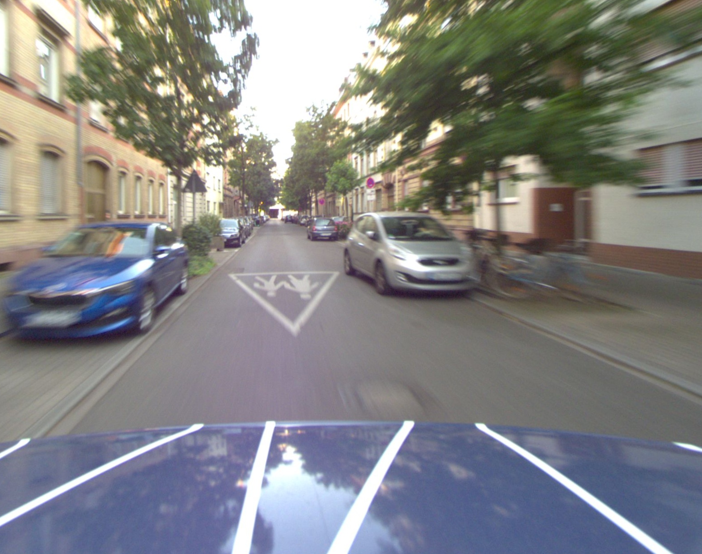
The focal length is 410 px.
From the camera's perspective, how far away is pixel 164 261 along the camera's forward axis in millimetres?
5809

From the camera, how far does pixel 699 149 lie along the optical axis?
938 cm

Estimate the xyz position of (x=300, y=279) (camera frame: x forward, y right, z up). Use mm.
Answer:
(10371, -1384, -65)

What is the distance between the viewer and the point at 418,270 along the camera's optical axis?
756 centimetres

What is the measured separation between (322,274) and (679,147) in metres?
8.08

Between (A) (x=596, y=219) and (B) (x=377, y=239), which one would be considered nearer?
(B) (x=377, y=239)

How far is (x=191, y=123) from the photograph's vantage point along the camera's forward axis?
1090 centimetres

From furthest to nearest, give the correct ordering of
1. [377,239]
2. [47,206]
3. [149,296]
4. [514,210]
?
[514,210] > [47,206] > [377,239] > [149,296]

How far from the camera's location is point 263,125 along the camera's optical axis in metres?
35.4

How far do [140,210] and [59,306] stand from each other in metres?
16.3

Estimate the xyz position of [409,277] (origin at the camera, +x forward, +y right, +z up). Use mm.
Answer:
(7509, 905, 26)

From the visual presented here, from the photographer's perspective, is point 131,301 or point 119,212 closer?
point 131,301

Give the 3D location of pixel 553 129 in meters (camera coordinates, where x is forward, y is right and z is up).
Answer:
(5.76, 2.56, 1.95)

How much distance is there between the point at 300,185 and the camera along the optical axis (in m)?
51.2

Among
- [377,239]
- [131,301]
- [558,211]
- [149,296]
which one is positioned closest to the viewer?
[131,301]

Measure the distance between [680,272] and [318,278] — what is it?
295 inches

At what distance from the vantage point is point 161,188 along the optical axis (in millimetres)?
22044

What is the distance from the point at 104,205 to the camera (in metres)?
14.3

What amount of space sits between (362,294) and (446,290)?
171 cm

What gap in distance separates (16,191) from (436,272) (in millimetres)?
10058

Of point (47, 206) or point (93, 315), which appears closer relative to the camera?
point (93, 315)

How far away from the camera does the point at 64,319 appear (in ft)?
13.7

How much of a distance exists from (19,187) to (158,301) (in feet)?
22.7
